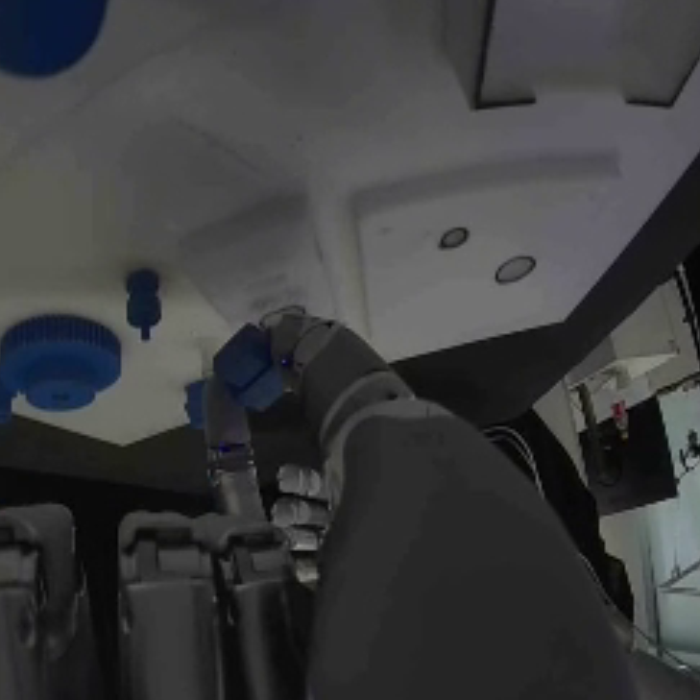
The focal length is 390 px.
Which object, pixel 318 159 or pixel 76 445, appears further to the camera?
pixel 76 445

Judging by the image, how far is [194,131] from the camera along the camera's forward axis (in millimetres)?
107

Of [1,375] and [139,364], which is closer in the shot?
[1,375]

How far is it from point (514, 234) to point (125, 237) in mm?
164

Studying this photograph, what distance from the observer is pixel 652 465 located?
1.23 m

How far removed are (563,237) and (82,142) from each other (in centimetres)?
20.5

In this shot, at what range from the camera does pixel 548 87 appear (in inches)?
3.78

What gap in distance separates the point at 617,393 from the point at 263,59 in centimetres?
170.0

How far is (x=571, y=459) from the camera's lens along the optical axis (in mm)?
1361

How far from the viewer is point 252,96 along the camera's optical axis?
0.10 meters

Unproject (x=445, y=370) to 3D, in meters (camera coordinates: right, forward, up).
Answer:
(0.087, 0.352, -0.013)

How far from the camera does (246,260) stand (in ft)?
0.49

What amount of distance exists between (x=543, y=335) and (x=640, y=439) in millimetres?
1406

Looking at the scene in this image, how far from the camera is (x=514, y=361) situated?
375 mm

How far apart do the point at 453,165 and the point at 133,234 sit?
0.396 ft

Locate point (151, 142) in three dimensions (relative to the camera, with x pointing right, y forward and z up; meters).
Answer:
(-0.057, 0.105, 0.053)

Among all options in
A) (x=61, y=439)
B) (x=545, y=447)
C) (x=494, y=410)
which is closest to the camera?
(x=61, y=439)

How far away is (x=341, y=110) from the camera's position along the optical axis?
117 millimetres

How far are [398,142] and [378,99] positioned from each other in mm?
19

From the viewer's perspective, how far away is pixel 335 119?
0.12m

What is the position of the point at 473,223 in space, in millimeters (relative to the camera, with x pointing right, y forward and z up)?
(53, 164, 45)

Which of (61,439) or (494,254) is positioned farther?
(61,439)

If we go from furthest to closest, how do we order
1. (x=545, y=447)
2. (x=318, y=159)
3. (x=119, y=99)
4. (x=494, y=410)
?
(x=545, y=447), (x=494, y=410), (x=318, y=159), (x=119, y=99)
